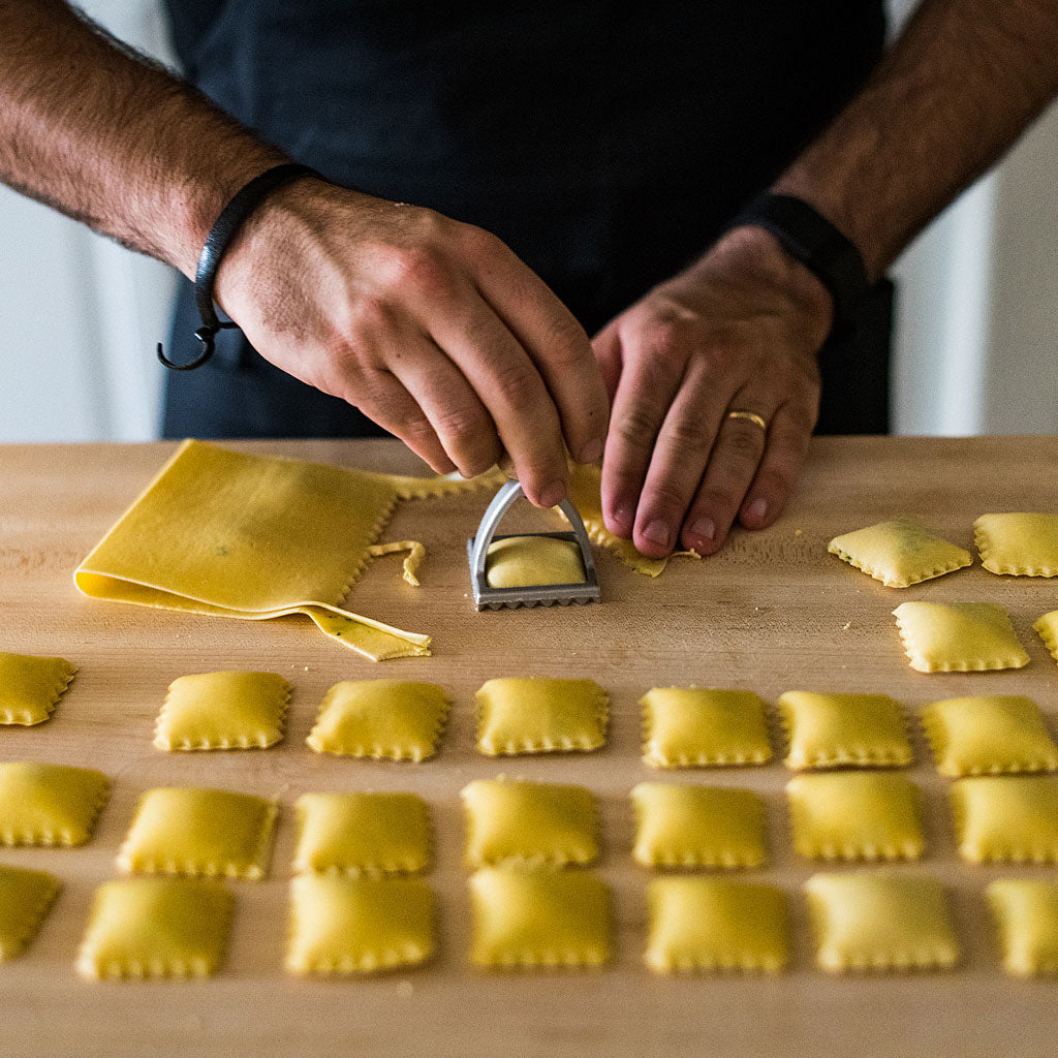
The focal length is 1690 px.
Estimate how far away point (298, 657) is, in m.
0.63
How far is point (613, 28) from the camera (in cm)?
81.2
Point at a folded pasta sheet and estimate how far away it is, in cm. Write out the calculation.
Pixel: (258, 541)
Endpoints: (99, 541), (493, 481)
Span in pixels = sqrt((493 - 99)**2 + (541 - 481)**2) = 399 px
True span ~ 16.0 cm
Depth = focal length * true span / span in pixels = 1690 * 16.0 / 399 = 67.8 cm
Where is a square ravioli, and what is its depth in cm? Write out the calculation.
Pixel: (200, 835)
Endpoints: (126, 837), (272, 829)
Span in pixels = sqrt((272 - 126)**2 + (837 - 829)**2) = 146 px
True span ~ 4.7 cm
Depth = focal length * true span / span in pixels = 1690 * 4.7 / 146 = 54.4 cm
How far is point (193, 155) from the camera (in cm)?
67.4
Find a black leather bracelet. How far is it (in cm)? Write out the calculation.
Pixel: (219, 251)
Endpoints: (173, 369), (274, 166)
Span in pixels = sqrt((274 - 173)**2 + (369 - 166)**2) = 227 px
True span ~ 8.7 cm
Depth = focal length * true span / span in pixels = 1690 * 8.7 / 227 = 64.8 cm
